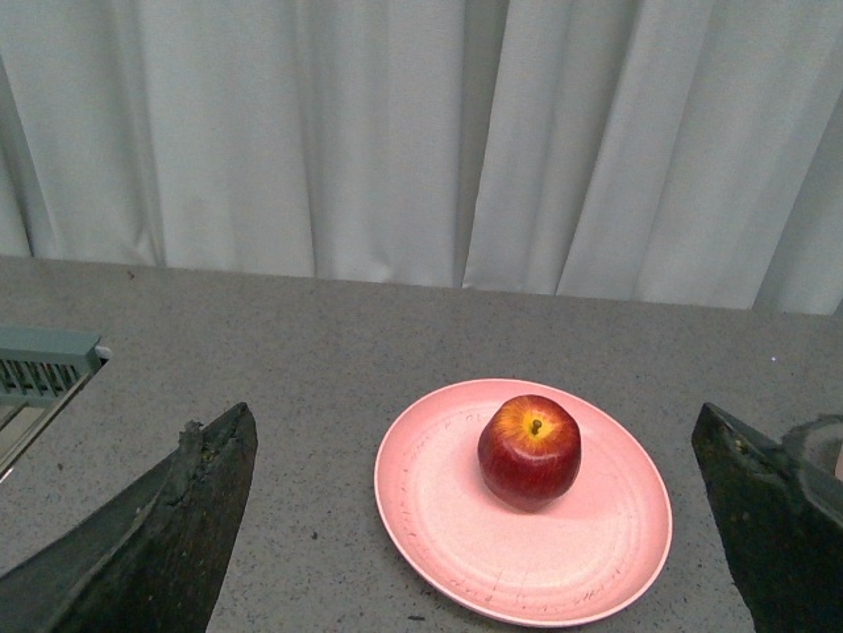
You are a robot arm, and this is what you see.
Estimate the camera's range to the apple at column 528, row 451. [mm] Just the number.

379

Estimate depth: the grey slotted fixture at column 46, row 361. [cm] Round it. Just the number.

57

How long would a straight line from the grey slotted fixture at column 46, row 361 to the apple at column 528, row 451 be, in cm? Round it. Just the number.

53

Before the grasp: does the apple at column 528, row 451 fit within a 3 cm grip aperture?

no

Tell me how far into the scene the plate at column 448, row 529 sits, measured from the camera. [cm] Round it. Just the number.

39

